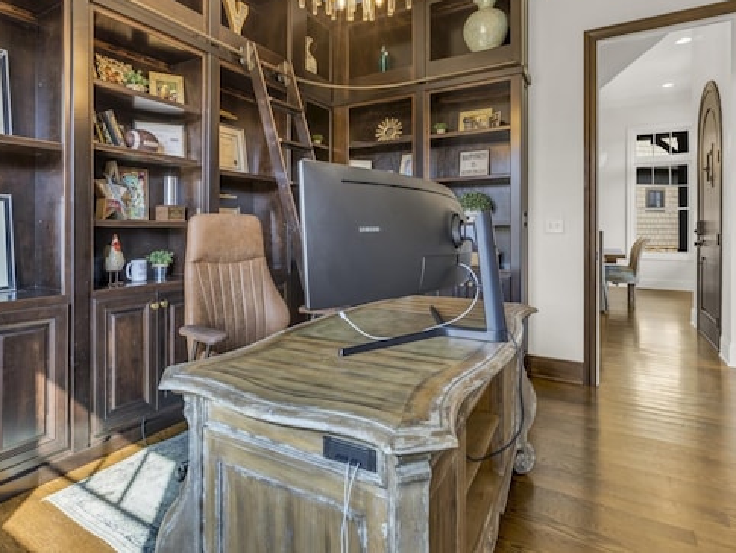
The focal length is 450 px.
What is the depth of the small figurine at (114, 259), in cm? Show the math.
Edge pixels: (115, 234), (115, 285)
True span ≈ 27.1 cm
Span in pixels = 285 - 234 = 51 px
Distance from the camera = focal length * true span / span in pixels = 450 * 27.1 / 51 = 239.1 cm
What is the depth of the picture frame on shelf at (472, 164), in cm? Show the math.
Edge pixels: (459, 163), (489, 163)
True span ≈ 24.2 cm
Span in pixels = 489 - 459 = 30 px
Distance from the camera = focal length * true span / span in pixels = 450 * 24.2 / 30 = 363.0 cm
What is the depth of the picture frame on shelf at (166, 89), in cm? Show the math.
Edge pixels: (148, 87), (184, 87)
True span ≈ 21.8 cm
Span in pixels = 184 - 148 = 36 px
Distance from the camera = focal length * true span / span in pixels = 450 * 21.8 / 36 = 272.5 cm
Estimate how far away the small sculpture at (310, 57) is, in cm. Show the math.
Edge pixels: (310, 36), (311, 74)
True span ≈ 31.3 cm
Span in pixels = sqrt((311 - 310)^2 + (74 - 36)^2) = 38 px
Distance from the camera = focal length * true span / span in pixels = 450 * 31.3 / 38 = 370.7 cm
